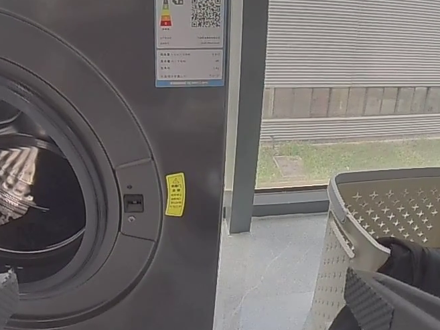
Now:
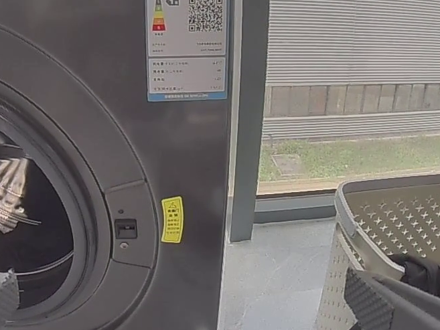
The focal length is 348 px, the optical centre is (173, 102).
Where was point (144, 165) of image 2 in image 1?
[151, 144]
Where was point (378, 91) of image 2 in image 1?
[374, 90]
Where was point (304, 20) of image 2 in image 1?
[306, 22]
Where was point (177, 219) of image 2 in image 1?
[179, 194]
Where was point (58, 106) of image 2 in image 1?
[77, 91]
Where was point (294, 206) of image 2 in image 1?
[291, 200]
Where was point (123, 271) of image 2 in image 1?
[129, 244]
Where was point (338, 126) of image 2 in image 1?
[335, 124]
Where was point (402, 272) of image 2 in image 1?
[387, 253]
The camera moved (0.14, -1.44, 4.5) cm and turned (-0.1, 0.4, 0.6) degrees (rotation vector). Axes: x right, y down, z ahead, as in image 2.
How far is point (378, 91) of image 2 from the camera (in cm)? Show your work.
Same point in image 1: (374, 90)
Lens distortion: too large to triangulate
Depth ≈ 100.0 cm
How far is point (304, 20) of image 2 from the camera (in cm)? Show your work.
Same point in image 1: (306, 22)
Lens distortion: too large to triangulate
Depth ≈ 91.4 cm
